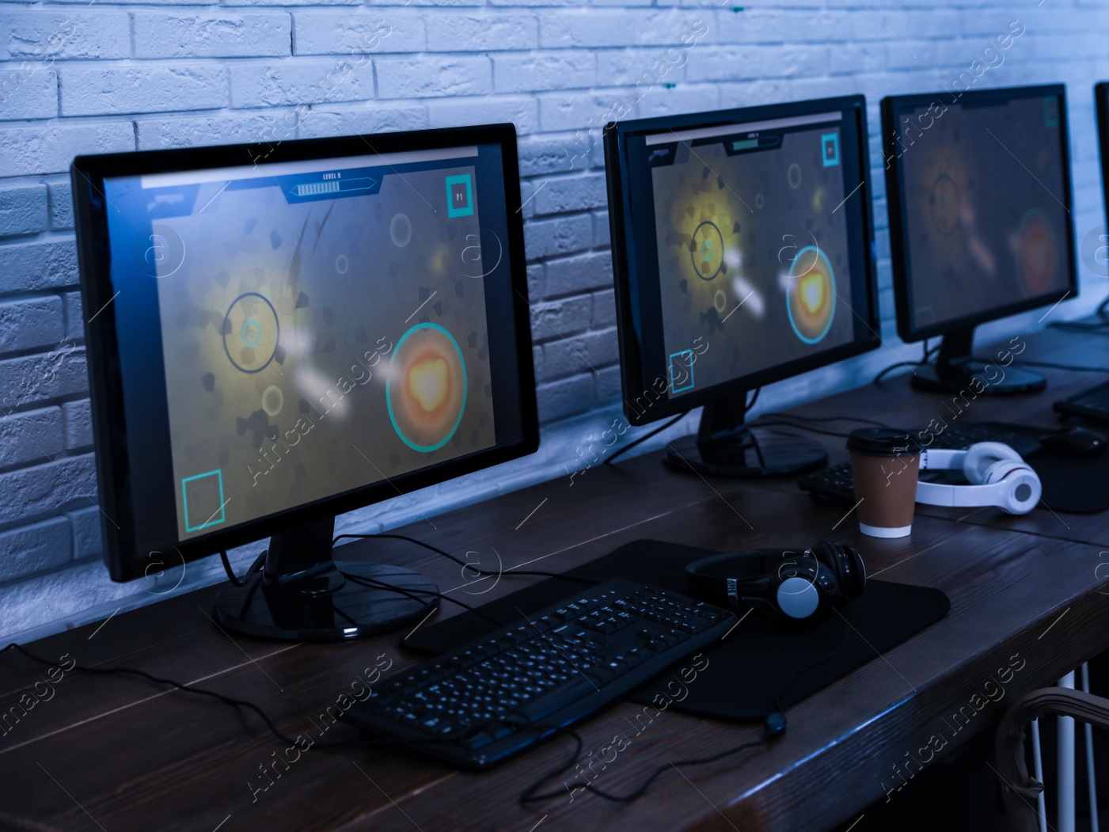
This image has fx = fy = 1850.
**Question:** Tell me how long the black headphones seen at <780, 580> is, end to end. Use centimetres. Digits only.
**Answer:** 16.9

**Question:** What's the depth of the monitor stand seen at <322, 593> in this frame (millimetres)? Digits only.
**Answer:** 1824

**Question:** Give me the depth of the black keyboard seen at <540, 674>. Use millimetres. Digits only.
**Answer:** 1603

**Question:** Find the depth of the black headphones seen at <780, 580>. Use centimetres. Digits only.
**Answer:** 173.6

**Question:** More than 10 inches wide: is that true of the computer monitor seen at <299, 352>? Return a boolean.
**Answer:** true

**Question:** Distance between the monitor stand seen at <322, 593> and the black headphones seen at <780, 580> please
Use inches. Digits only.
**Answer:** 17.9

